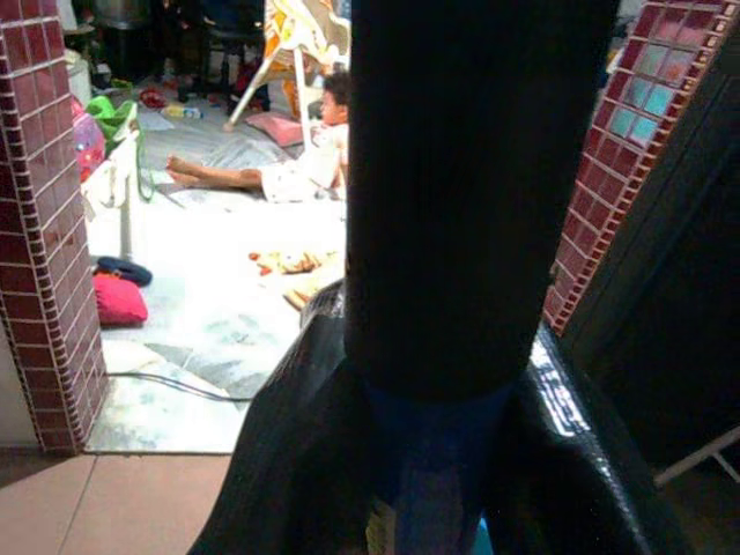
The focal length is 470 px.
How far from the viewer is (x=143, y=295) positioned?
1.279 metres

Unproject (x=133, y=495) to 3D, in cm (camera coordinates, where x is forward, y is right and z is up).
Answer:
(83.0, -42.2, -39.7)

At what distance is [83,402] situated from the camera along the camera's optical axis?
33.84 inches

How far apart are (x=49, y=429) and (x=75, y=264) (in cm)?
30.5

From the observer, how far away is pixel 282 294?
4.628 ft

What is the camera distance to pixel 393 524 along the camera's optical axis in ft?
0.241

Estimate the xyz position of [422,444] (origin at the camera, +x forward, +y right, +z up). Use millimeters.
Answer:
(62, 7, -23)

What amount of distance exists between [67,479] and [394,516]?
99.0 centimetres

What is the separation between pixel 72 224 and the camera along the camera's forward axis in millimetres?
751

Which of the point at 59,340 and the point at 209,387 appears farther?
the point at 209,387

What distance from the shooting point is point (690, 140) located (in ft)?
2.289

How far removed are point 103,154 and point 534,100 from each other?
1181 millimetres

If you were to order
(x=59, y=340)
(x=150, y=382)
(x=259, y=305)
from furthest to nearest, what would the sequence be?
(x=259, y=305) > (x=150, y=382) > (x=59, y=340)

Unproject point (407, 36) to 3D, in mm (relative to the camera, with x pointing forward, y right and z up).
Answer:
(60, 5, 30)

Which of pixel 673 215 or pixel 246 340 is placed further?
pixel 246 340

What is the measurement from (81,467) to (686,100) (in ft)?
3.815

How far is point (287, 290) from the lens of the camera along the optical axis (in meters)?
1.409

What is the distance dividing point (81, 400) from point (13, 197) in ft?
1.386

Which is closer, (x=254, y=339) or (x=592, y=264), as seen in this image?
(x=592, y=264)

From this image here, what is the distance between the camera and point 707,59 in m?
0.644

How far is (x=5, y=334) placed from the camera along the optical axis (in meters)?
0.704

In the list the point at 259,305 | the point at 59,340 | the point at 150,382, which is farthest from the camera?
the point at 259,305

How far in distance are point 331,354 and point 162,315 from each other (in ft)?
4.232
